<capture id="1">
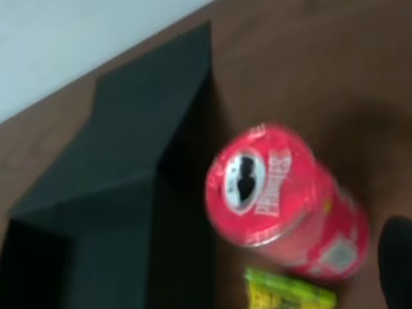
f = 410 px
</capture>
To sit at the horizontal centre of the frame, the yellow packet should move left.
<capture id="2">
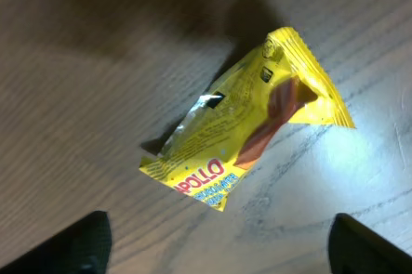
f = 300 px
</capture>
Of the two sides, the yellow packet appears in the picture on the right.
